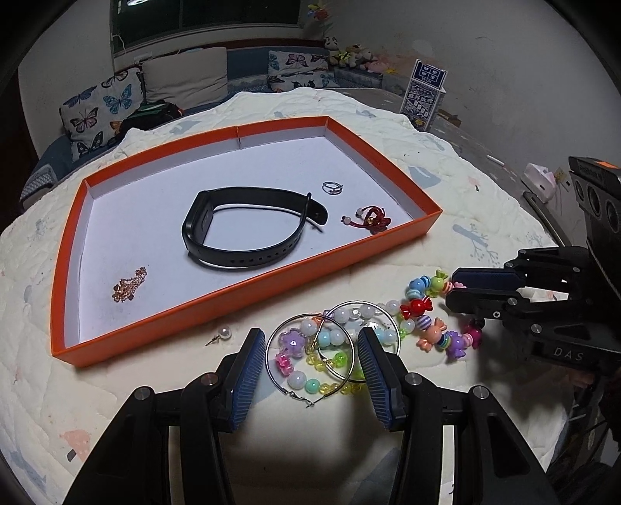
Taking depth into account, what's the distance between the tall blue-and-white printed carton at pixel [425, 93] and point [257, 277]?
It comes to 43.3 centimetres.
How much more distant than point [430, 376] is the tall blue-and-white printed carton at pixel [425, 93]?
Close to 17.7 centimetres.
Please give distance of point [487, 317] from point [235, 324].
15.8 centimetres or so.
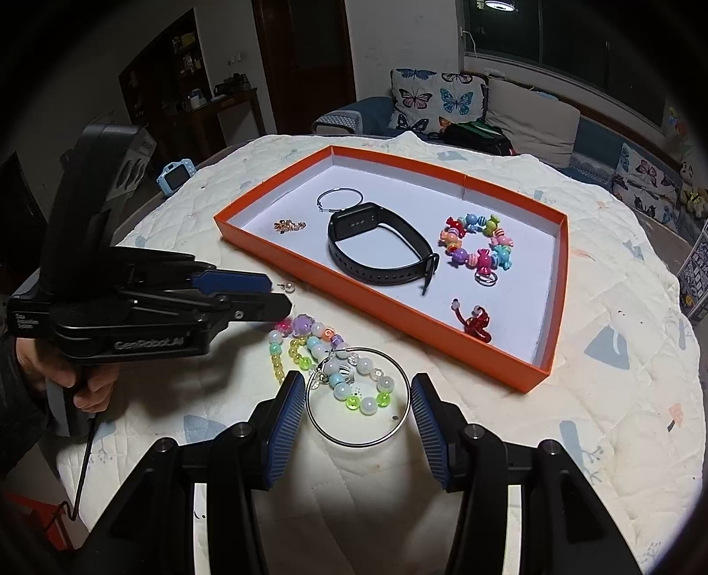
Taking depth into account, what's the distance between point [439, 137] and point [472, 330]?
It comes to 159.9 centimetres.
How much more distant than point [250, 186] is point [220, 105]?
Close to 140.9 centimetres.
Please give distance of point [250, 186] from point [220, 105].
225.0 centimetres or so.
